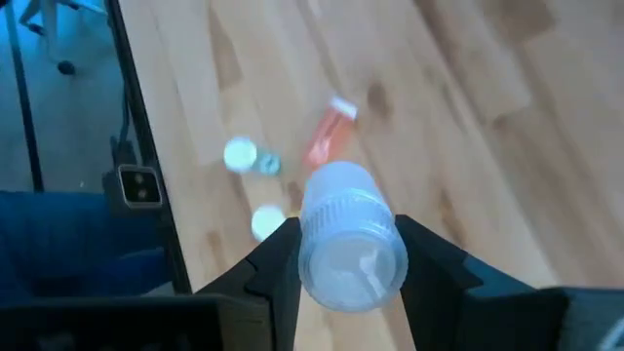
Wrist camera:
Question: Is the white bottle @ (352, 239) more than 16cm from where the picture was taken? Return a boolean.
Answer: False

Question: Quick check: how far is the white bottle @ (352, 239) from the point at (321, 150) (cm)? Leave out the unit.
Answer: 21.6

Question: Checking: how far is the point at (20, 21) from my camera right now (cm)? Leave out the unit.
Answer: 179.5

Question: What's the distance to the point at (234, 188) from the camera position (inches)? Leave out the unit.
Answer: 12.8

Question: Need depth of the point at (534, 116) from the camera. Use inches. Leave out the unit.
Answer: 9.7

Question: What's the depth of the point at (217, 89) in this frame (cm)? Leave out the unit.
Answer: 34.4

